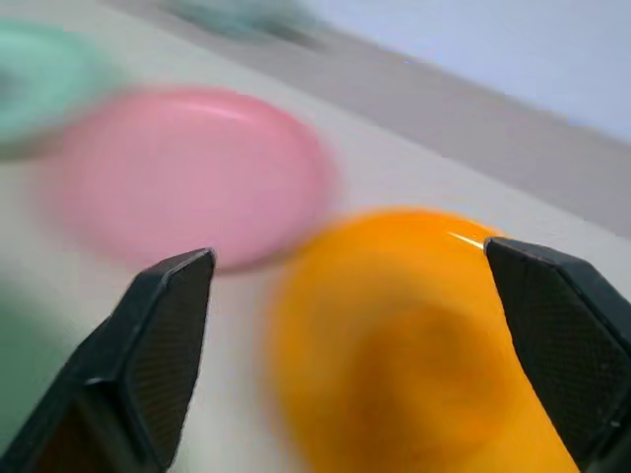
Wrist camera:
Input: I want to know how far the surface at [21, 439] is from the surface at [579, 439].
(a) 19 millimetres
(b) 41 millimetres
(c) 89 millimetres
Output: (c)
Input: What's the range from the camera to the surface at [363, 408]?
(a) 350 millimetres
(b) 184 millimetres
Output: (b)
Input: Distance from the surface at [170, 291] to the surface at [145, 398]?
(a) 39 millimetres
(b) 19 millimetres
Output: (b)
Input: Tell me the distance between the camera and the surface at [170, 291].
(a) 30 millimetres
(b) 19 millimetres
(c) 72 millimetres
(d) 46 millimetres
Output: (c)
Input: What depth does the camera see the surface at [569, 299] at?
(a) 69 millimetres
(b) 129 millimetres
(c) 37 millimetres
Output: (a)
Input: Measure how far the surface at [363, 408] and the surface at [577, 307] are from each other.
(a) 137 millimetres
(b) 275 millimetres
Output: (a)
